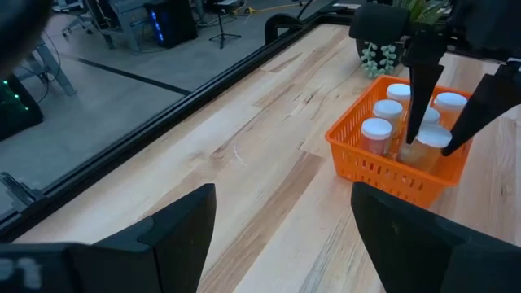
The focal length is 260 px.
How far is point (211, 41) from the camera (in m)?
3.278
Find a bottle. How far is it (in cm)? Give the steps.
Location: (377, 127)
Opposite edges: (362, 132), (389, 138)
Span in the image = √((389 − 362)² + (138 − 132)²) = 28 px
True span ≈ 2.5 cm
Depth = focal length × true span ÷ span in the image = 260 × 2.5 ÷ 28 = 23.2 cm
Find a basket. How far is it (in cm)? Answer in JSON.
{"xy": [417, 185], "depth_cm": 21.9}
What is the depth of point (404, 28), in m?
0.196
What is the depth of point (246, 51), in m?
2.919
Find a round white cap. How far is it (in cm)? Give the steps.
Location: (387, 108)
Opposite edges: (373, 109), (402, 109)
Span in the image = 402 − 373 = 29 px
True span ≈ 2.8 cm
Depth = focal length × true span ÷ span in the image = 260 × 2.8 ÷ 29 = 25.1 cm
